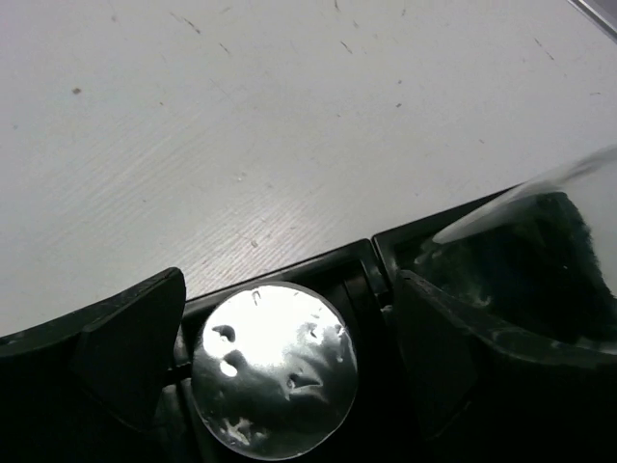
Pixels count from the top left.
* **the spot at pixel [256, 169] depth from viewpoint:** 0.300m
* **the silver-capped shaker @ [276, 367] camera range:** 0.124m
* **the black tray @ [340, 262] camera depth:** 0.208m
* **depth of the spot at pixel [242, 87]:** 0.315m
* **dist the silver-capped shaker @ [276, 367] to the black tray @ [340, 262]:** 0.093m
